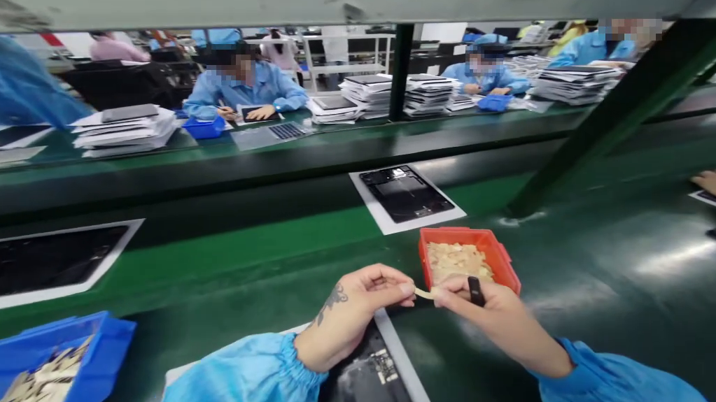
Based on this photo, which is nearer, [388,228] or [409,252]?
[409,252]

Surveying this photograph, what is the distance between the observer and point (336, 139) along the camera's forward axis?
1038mm

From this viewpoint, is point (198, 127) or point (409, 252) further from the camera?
point (198, 127)

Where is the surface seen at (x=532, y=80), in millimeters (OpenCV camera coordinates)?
(1072, -979, 1265)

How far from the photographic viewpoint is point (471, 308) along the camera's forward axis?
0.22 m

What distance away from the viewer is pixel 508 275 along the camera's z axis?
0.34 metres

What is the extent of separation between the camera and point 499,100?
96.4cm

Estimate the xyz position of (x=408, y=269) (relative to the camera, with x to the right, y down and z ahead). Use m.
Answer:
(0.088, 0.157, 0.398)

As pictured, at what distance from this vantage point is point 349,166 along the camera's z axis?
0.66 metres

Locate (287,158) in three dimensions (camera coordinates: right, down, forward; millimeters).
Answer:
(-346, -279, 1079)

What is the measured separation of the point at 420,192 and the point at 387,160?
188 mm

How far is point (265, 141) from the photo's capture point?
82.6 cm

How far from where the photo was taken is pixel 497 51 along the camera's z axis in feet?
3.91

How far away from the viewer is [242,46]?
921 mm

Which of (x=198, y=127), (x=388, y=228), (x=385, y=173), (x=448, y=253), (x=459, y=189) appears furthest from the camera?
(x=198, y=127)

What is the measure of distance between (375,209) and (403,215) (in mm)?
68

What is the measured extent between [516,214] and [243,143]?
909 mm

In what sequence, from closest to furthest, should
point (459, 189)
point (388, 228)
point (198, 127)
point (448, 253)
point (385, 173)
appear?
point (448, 253) < point (388, 228) < point (459, 189) < point (385, 173) < point (198, 127)

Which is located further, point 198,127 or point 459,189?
point 198,127

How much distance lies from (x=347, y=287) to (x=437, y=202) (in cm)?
38.2

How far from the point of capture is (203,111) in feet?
3.42

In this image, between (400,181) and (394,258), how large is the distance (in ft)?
0.97

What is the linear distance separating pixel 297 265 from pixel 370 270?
20.3cm
